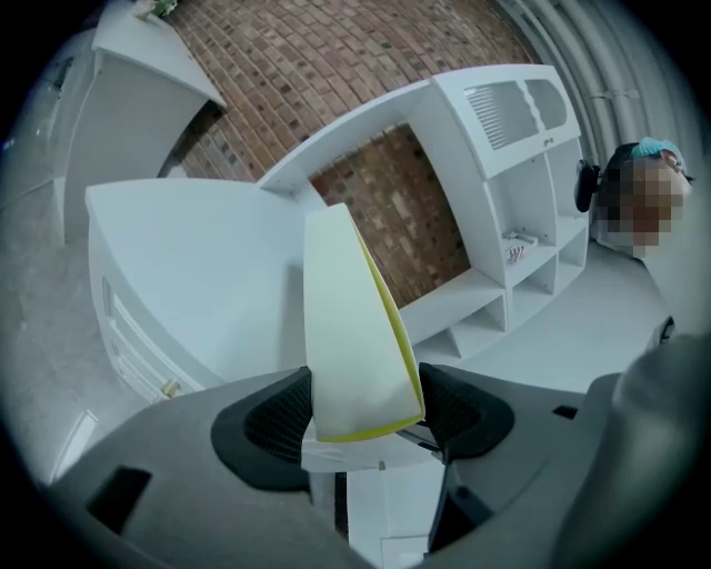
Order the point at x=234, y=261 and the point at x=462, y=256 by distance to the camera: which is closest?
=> The point at x=234, y=261.
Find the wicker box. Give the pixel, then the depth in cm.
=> No wicker box in view, so I can't say.
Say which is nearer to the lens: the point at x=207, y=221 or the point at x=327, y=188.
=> The point at x=207, y=221.
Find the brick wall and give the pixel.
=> x=389, y=212
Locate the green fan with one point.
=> I don't see a green fan.
